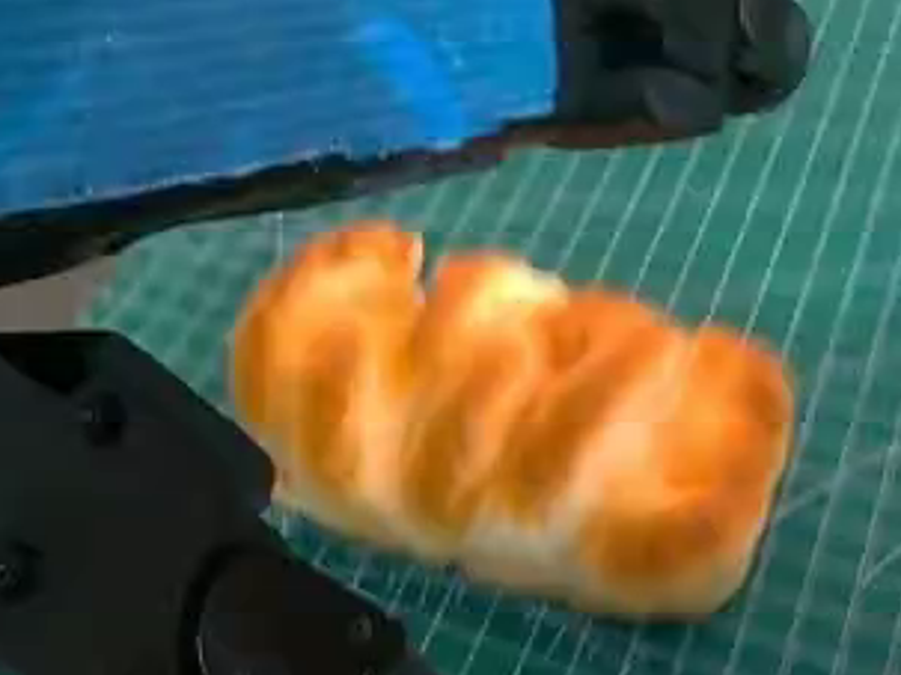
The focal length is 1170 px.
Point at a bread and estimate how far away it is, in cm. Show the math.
Location: (512, 423)
Edge pixels: (235, 328), (764, 509)
Span in the image = √((764 - 235)² + (509 - 328)²) = 559 px
Physical span ≈ 10.9 cm
Depth = focal length · physical span / span in the image = 1170 · 10.9 / 559 = 22.8 cm
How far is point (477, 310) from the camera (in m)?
0.226
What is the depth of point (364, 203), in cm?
30.0
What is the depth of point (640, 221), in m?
0.291
